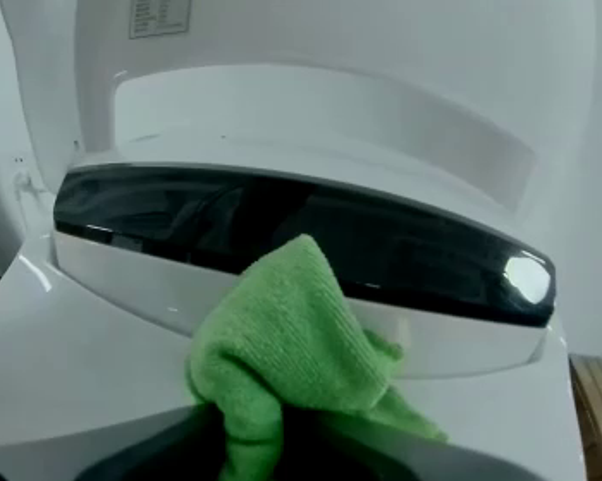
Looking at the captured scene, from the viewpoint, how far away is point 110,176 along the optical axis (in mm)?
119

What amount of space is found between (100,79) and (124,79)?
0.075 ft

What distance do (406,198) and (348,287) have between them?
0.052 metres

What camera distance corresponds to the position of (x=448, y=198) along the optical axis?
13.4cm

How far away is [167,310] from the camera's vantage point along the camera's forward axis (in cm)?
10.7

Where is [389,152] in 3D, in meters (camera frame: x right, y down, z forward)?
(0.057, -0.056, 0.165)

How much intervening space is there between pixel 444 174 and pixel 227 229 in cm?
14.6

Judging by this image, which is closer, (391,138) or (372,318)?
(372,318)

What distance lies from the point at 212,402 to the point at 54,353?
9.3cm

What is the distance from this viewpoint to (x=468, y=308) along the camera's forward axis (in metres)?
0.111

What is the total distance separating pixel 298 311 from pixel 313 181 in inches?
2.39

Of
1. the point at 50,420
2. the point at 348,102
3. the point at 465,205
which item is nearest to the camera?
the point at 50,420

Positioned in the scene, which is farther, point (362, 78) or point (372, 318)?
point (362, 78)

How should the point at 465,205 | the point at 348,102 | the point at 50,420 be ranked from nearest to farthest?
the point at 50,420 → the point at 465,205 → the point at 348,102

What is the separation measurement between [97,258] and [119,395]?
7.1cm

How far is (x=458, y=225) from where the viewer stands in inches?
4.76

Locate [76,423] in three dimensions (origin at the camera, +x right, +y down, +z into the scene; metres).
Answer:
(-0.103, 0.084, 0.074)

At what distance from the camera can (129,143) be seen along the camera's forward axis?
164mm

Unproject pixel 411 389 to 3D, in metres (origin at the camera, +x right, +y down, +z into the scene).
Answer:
(0.055, 0.068, 0.110)

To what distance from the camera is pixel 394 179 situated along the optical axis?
5.22 inches

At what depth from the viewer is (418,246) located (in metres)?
0.114

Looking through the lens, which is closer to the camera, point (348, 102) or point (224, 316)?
point (224, 316)

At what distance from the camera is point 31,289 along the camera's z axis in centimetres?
10.1
